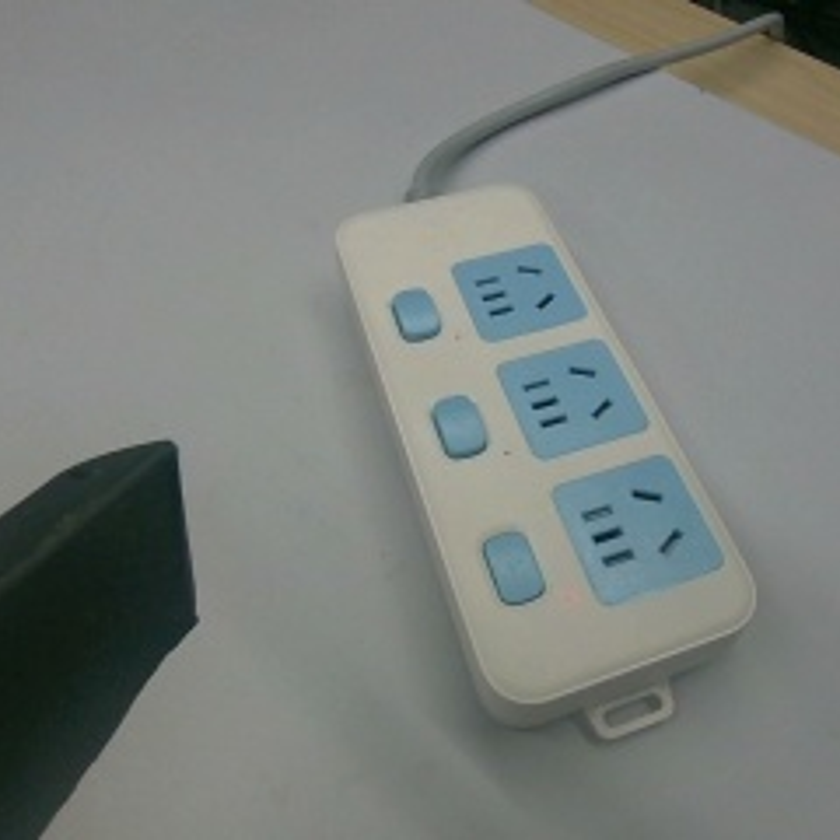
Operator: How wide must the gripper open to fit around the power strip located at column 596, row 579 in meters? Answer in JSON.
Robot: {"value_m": 0.069}
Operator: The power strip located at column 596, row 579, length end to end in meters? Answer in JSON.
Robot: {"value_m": 0.172}
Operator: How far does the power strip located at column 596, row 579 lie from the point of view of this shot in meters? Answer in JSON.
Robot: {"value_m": 0.183}
